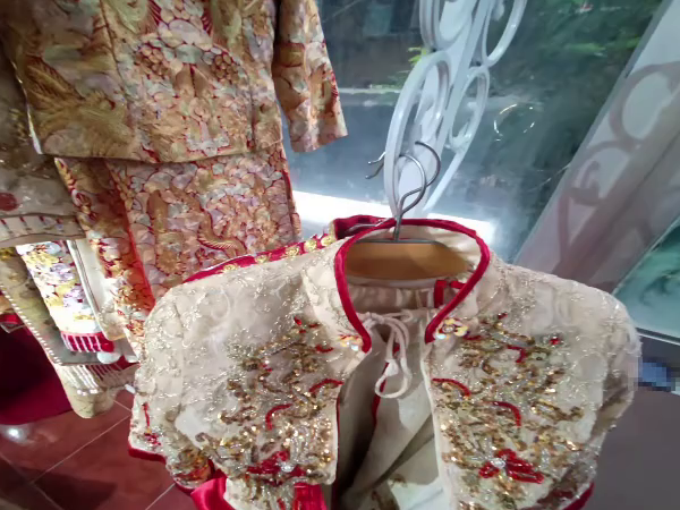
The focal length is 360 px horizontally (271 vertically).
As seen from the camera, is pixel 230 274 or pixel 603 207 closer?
pixel 230 274

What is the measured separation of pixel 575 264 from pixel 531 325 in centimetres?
41.3

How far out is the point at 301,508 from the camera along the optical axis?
0.337m

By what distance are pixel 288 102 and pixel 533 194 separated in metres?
0.434

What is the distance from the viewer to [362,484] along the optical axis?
0.468 metres

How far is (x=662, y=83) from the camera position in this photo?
498 mm

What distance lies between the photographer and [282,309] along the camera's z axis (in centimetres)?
29.4

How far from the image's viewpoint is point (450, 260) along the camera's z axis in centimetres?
31.3

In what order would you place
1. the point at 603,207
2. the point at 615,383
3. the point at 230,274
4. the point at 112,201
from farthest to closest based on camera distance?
the point at 603,207 > the point at 112,201 > the point at 615,383 > the point at 230,274

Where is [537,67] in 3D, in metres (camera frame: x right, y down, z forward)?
(0.857, -1.087, 1.891)

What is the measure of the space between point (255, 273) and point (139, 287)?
0.300 metres

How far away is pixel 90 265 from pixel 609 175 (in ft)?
2.502

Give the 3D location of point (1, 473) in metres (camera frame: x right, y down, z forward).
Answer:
(-1.258, 1.069, 1.086)

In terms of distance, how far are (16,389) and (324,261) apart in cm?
202.6

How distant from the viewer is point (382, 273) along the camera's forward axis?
313 mm

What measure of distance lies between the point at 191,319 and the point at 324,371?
5.38 inches

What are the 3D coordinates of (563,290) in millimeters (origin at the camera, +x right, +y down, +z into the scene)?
(183, 41, 320)

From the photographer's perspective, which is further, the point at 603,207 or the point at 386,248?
the point at 603,207

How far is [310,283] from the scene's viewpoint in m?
0.285

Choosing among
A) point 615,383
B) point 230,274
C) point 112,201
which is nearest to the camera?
point 230,274

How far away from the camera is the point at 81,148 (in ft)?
1.185

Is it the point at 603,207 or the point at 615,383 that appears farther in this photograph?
the point at 603,207

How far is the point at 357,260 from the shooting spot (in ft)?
1.011
